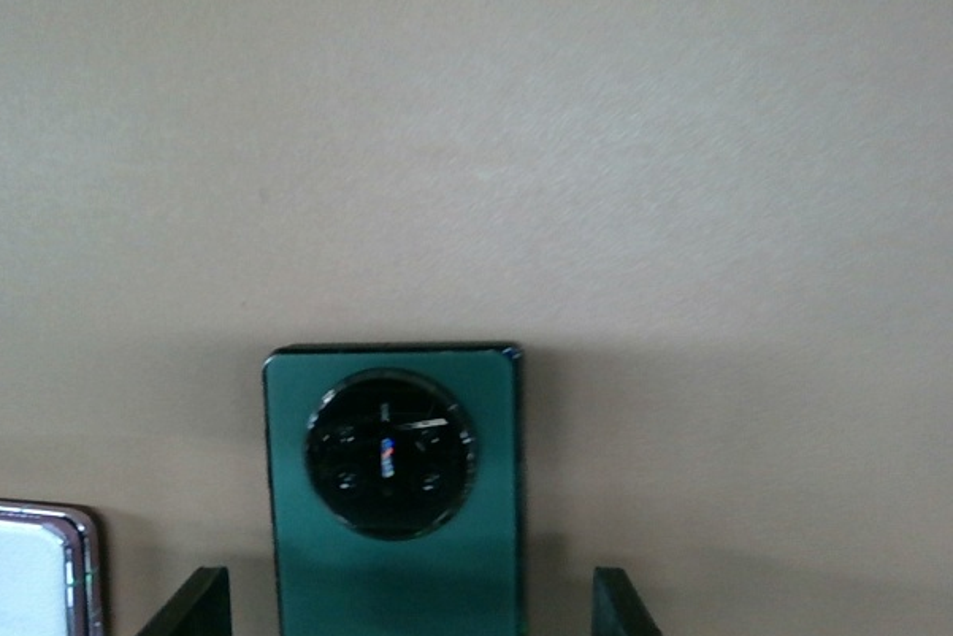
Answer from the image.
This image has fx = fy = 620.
What's the along-axis gap between the gripper tips and the pale lilac-white phone near (11,589) (centimeters)? Digits only.
Answer: 1.0
Operator question: how far should I jog the arm left/right and up/down to center on the pale lilac-white phone near (11,589) (centimeters)? Digits only. Count left and down as positive.
Answer: [11.6, 0.8]
